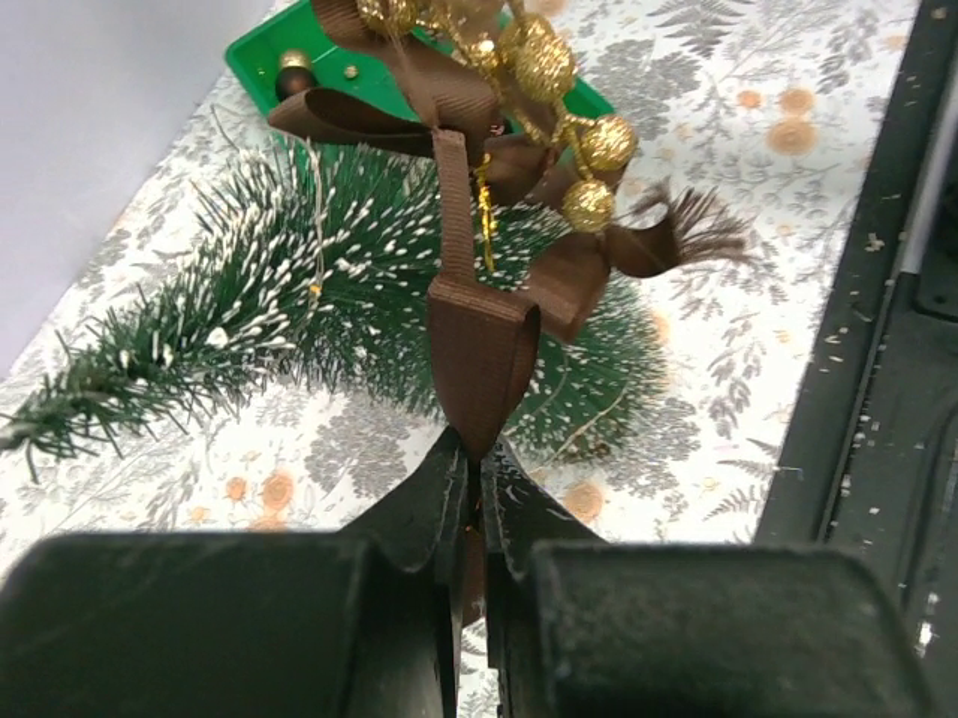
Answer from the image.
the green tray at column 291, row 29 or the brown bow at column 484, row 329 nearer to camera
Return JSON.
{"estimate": "brown bow"}
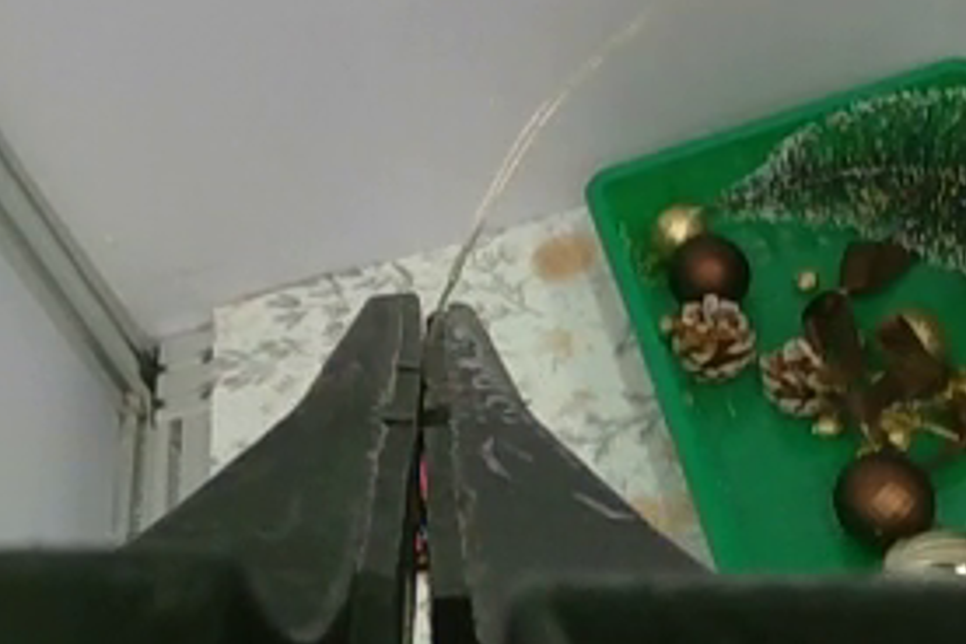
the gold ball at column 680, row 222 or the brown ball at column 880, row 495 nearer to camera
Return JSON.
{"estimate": "brown ball"}
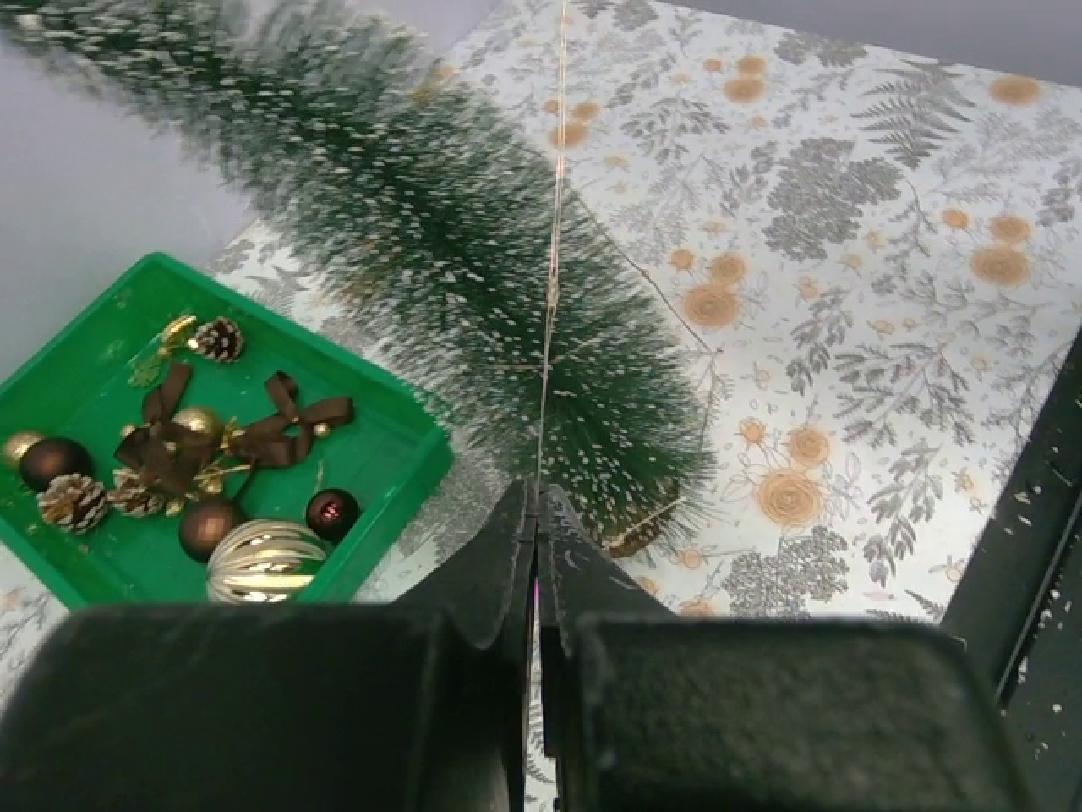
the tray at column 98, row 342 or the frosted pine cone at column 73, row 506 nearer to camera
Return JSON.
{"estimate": "frosted pine cone"}
